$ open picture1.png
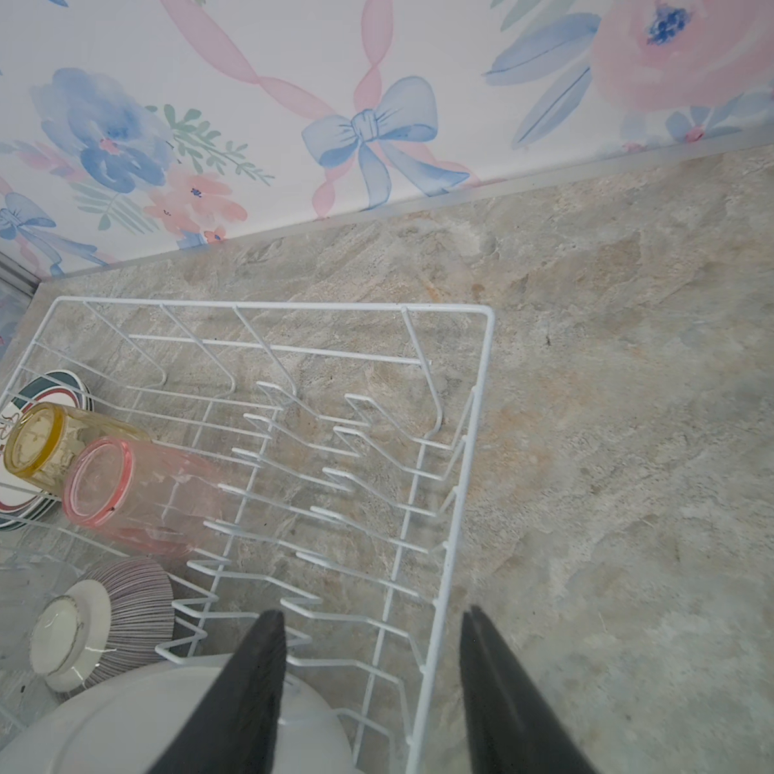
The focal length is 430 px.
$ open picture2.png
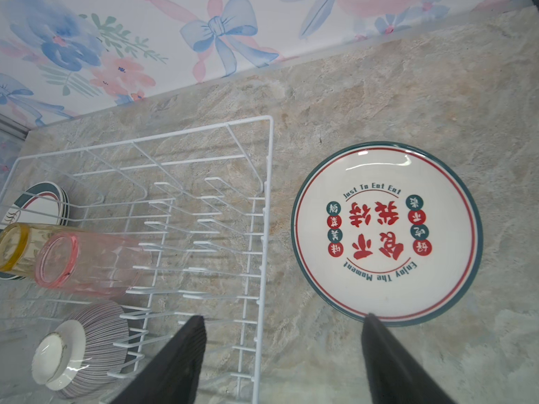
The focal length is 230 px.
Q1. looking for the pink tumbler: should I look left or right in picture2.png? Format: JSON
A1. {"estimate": "left"}

